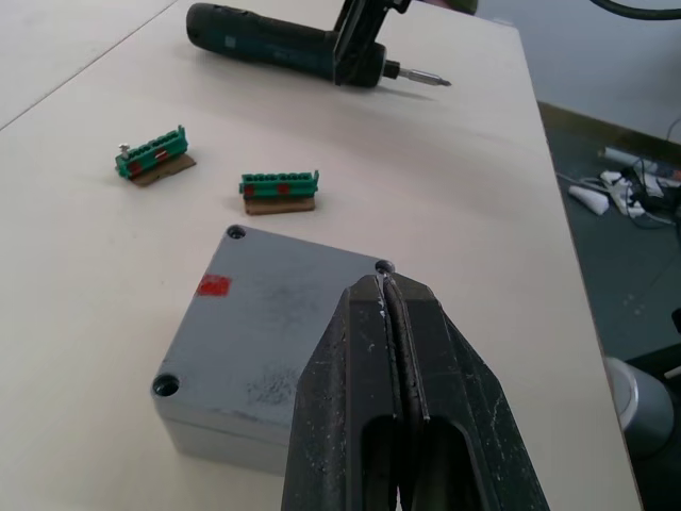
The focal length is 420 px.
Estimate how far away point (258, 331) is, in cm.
13.8
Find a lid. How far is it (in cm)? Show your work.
Position in the image: (282, 320)
Endpoints: (204, 458), (302, 241)
Span in pixels = √((302 − 204)² + (458 − 241)²) = 238 px
Actual span ≈ 8.7 cm
Distance from the camera = focal length × actual span ÷ span in pixels = 420 × 8.7 ÷ 238 = 15.4 cm
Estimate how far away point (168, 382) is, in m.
0.126
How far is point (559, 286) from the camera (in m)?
0.244
